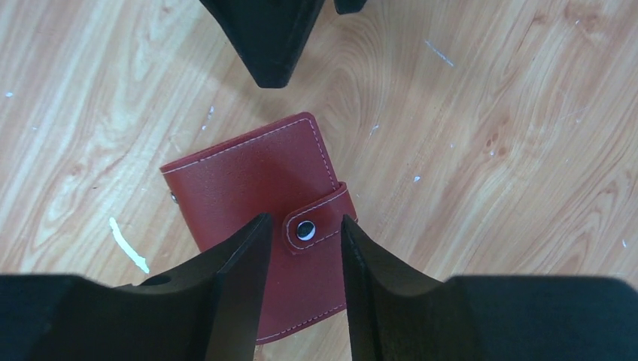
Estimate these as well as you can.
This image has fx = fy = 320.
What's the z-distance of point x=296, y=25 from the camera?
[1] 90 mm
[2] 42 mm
1
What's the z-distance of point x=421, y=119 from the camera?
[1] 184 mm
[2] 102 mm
1
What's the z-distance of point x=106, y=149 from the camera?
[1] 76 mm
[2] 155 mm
2
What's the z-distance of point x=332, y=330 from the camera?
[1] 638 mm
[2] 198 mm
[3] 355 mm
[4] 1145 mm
2
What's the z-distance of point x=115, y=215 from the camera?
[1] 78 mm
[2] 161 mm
2
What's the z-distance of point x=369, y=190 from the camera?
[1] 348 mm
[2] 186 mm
2
